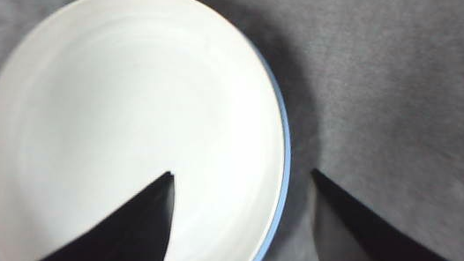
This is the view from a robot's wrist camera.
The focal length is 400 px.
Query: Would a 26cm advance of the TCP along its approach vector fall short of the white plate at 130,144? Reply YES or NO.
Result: NO
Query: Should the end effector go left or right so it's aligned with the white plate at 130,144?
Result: left
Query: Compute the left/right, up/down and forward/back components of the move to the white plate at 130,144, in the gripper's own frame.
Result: 7.1cm to the left, 5.6cm down, 12.6cm forward
